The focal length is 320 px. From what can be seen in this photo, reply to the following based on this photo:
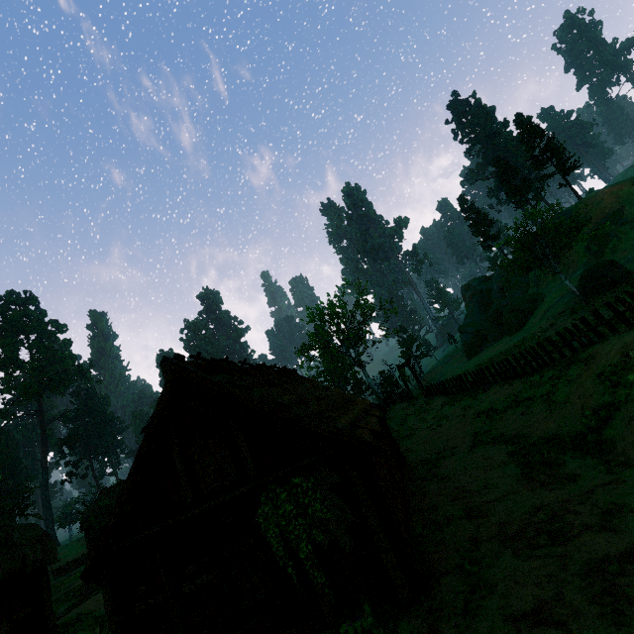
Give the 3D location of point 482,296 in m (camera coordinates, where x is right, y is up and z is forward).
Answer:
(30.65, 3.75, 58.56)

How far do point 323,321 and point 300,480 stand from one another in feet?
108

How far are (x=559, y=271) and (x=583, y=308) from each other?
401 centimetres

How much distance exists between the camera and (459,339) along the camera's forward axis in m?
76.8

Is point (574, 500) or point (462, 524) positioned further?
point (462, 524)

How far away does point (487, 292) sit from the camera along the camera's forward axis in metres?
57.5

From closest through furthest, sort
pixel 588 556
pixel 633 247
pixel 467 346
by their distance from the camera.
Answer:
1. pixel 588 556
2. pixel 633 247
3. pixel 467 346

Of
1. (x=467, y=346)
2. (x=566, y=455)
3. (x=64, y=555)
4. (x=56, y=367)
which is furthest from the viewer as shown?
(x=56, y=367)

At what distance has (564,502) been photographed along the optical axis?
26.9ft

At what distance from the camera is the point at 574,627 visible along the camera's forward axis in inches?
197

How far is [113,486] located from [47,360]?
4547 centimetres

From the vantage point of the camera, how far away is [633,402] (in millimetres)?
9828

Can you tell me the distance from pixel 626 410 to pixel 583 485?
3351 millimetres

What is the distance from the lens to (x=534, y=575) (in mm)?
6359

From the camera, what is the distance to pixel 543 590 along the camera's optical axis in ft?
19.4

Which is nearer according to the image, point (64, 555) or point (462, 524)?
point (462, 524)

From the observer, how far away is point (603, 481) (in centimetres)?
830

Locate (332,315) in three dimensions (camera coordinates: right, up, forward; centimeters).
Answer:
(193, 19, 3984)

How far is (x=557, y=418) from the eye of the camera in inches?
510

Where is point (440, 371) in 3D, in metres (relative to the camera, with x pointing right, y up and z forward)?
(22.24, -9.91, 57.16)

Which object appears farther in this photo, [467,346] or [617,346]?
[467,346]

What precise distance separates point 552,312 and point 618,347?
26.9 meters

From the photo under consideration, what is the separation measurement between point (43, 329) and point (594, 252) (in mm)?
98805
